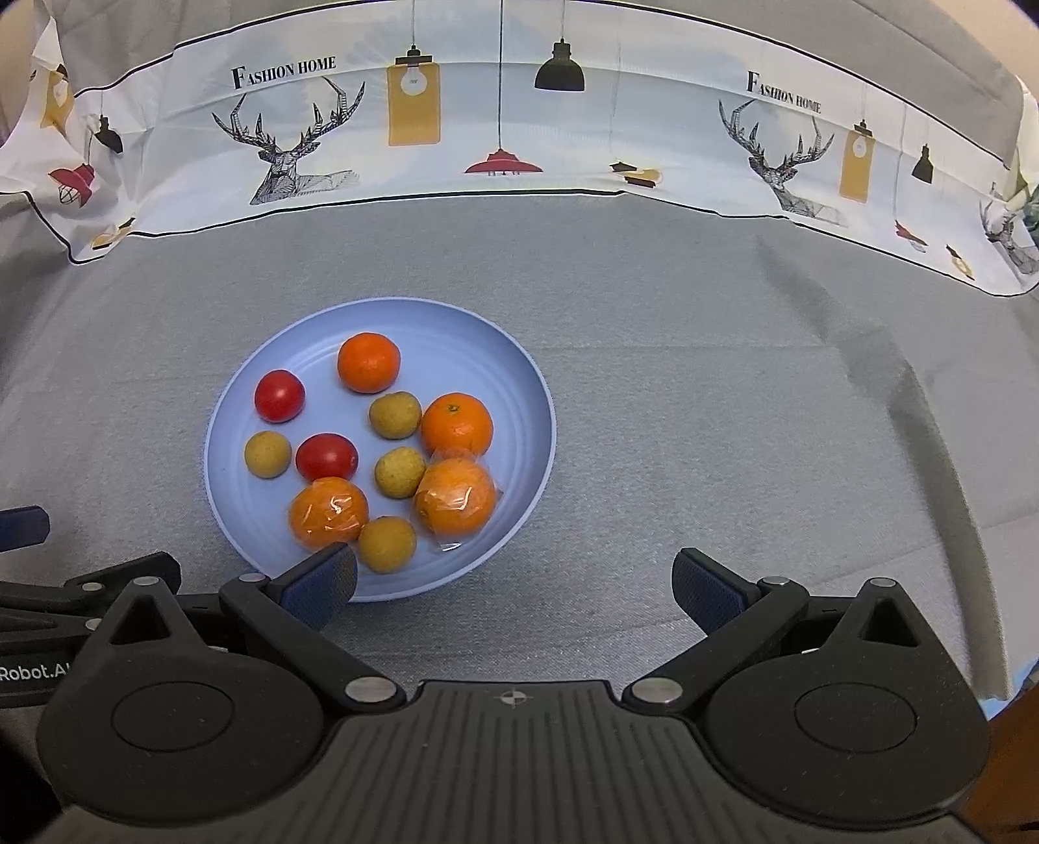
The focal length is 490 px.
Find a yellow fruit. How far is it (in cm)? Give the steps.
Position in the image: (402, 467)
Edges: (387, 496), (410, 447)
Apparent span = sqrt((410 - 387)^2 + (496 - 447)^2) = 54 px
True span: about 2.7 cm
Distance = focal length * true span / apparent span = 490 * 2.7 / 54 = 24.5 cm
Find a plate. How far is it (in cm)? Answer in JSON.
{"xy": [449, 347], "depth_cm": 30.3}
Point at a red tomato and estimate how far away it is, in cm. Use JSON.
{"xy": [279, 394], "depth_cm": 25.7}
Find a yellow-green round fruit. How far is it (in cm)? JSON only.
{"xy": [388, 537], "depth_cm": 21.6}
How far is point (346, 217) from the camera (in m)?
0.397
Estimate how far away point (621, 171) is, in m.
0.468
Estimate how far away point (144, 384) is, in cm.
28.0
